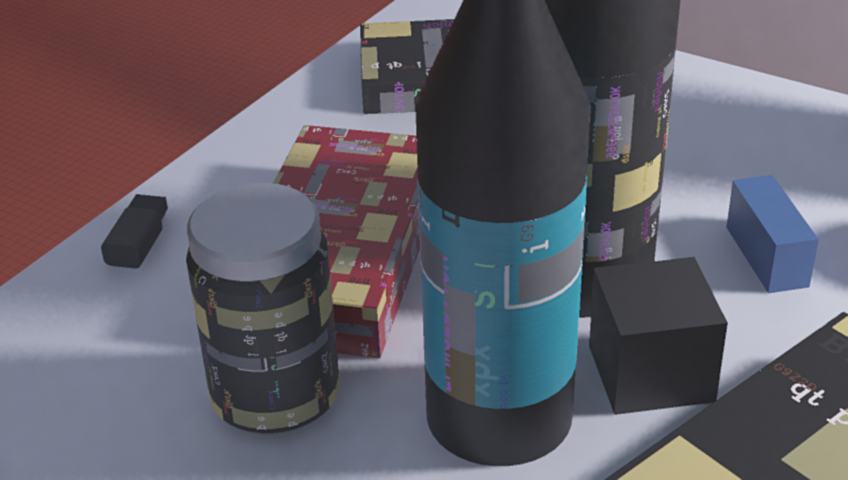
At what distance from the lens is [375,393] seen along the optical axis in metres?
0.699

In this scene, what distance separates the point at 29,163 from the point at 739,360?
1.663 m

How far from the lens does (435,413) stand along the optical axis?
65.9 centimetres

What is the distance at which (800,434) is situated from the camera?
2.035 feet

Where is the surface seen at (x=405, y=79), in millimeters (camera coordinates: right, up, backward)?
(-13, 111, -913)

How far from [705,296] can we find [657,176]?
0.076 metres

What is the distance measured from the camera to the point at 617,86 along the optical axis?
65.4 centimetres

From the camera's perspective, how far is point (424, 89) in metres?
0.566

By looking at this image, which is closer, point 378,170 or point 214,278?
point 214,278

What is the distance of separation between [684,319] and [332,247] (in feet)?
0.665

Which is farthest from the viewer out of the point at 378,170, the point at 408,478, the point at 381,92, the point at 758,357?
the point at 381,92

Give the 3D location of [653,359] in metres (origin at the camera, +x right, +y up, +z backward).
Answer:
(0.115, -0.060, -0.662)

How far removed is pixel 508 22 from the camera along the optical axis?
53.0 cm

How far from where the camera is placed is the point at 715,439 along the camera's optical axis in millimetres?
619

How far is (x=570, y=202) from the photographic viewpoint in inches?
22.61

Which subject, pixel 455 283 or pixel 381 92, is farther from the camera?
pixel 381 92

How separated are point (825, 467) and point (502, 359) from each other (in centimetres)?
15.5
